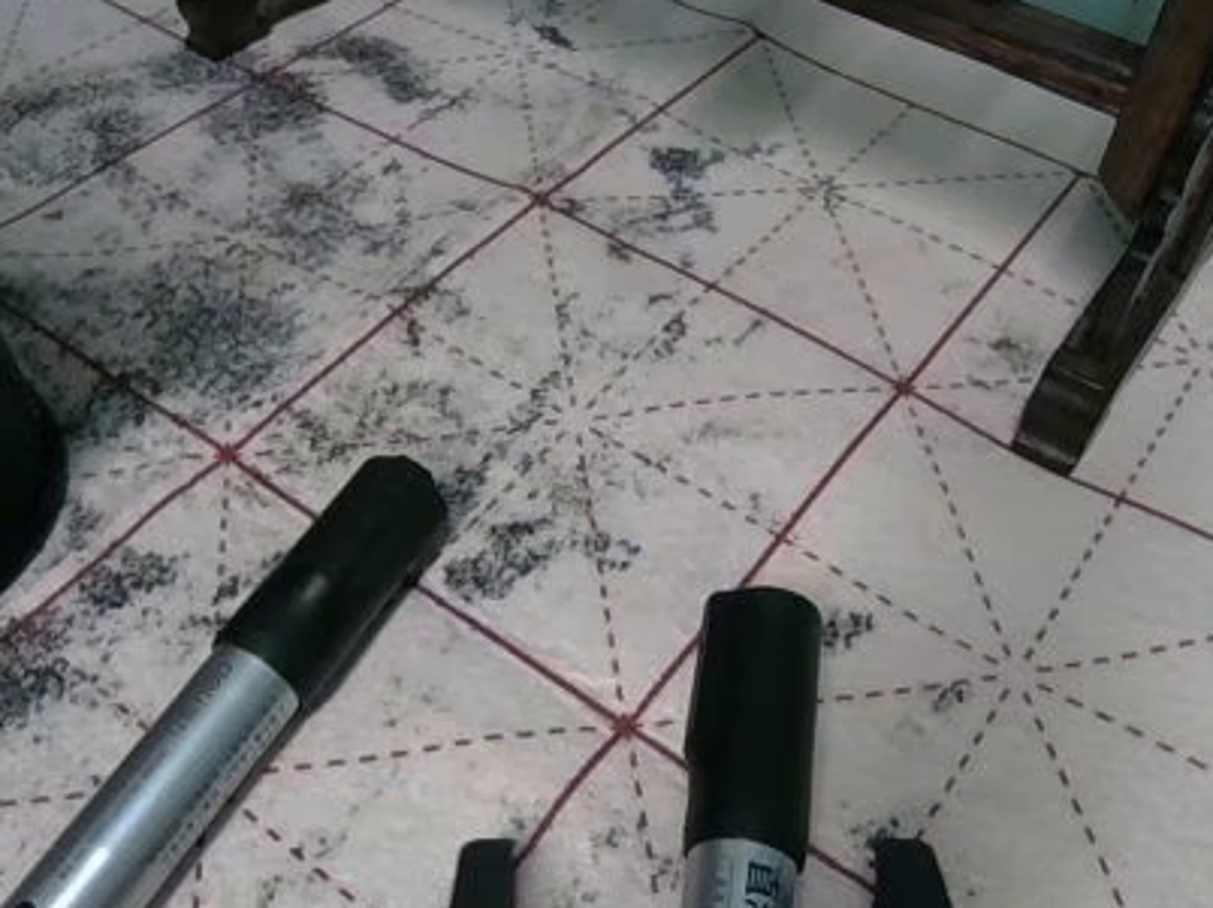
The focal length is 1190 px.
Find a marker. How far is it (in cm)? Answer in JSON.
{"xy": [291, 644], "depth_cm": 19.7}
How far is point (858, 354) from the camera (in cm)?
26.2
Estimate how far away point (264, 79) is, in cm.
32.6
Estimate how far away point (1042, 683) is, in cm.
21.1
